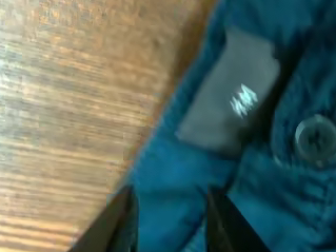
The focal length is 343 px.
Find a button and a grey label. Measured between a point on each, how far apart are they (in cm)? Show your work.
Button: at (318, 138), depth ≈ 12.9 cm
Grey label: at (232, 91), depth ≈ 11.7 cm
Offset in the image plane ≈ 3.9 cm
Depth offset = 12.9 - 11.7 = 1.2 cm
Distance = √(offset in the image plane² + depth offset²) = √(3.9² + 1.2²) = 4.1 cm
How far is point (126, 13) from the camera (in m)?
0.103
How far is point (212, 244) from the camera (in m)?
0.078
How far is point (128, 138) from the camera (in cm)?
12.0
